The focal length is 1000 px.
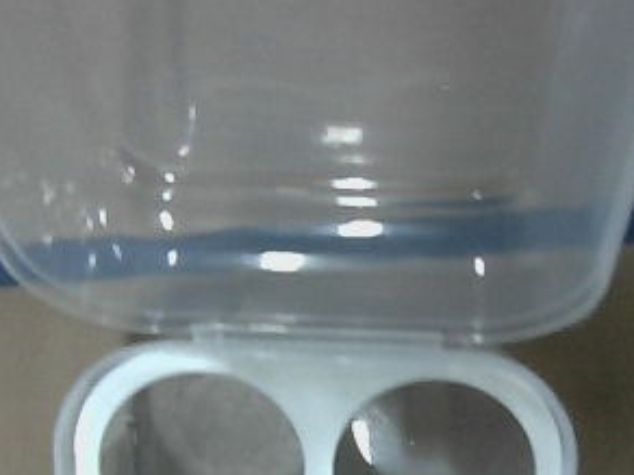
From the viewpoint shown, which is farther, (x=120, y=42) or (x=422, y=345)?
(x=120, y=42)

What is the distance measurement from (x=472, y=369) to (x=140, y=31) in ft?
0.33

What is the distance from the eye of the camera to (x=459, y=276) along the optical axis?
0.22m

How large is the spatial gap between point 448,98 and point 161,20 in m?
0.06

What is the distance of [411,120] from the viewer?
22.0cm

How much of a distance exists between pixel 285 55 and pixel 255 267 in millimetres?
46

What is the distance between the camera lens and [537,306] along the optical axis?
21.5 cm

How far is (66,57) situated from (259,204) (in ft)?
0.16

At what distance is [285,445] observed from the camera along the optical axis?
22.6 centimetres

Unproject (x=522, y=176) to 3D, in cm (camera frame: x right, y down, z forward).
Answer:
(4.5, -1.3, 21.7)

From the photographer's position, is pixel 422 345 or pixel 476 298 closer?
pixel 422 345

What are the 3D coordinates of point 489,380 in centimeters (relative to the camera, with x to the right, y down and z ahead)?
(3.3, 2.7, 18.8)

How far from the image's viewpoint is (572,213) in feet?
0.71

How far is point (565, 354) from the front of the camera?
221mm

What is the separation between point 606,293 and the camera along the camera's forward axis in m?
0.22

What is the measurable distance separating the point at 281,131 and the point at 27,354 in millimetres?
78

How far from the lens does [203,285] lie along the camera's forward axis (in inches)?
8.51

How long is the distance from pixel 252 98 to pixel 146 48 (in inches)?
0.97

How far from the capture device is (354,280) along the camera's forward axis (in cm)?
21.6

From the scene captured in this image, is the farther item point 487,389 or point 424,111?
point 424,111

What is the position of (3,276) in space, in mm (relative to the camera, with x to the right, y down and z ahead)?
(-70, 9, 235)
